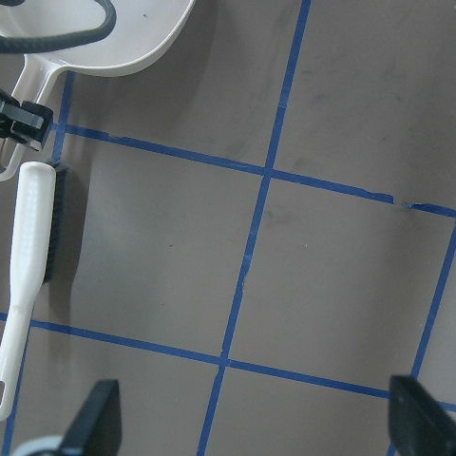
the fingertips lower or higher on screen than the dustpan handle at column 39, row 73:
lower
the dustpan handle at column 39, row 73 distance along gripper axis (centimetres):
30.9
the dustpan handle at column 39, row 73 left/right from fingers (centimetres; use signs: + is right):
-19.6
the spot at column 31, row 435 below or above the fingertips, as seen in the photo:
below
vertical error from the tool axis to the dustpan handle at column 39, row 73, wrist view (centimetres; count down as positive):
-18.1
